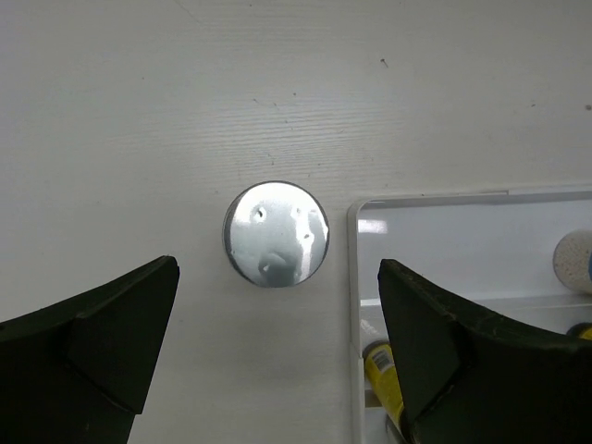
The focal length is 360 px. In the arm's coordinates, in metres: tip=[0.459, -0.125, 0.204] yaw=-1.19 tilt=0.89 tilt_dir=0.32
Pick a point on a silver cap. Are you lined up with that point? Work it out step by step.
Silver cap: pixel (276, 226)
Spot straight below the gripper: (273, 258)
Gap right in the picture ≈ 0.001 m
Gap up in the picture ≈ 0.017 m
Picture right, in the arm's axes = (cos(yaw), sin(yaw)) = (cos(-1.19), sin(-1.19)) = (0.372, -0.928)
Picture up, in the arm's axes = (-sin(yaw), cos(yaw)) = (0.928, 0.372)
Move = gap right · picture right + gap up · picture up = 0.001 · (0.372, -0.928) + 0.017 · (0.928, 0.372) = (0.016, 0.005) m
Target = tip + move = (0.459, -0.125) + (0.016, 0.005) = (0.475, -0.120) m
Length of the move = √(0.016² + 0.005²) = 0.017 m
Lined up (within 0.02 m)? 0.017 < 0.02, so yes
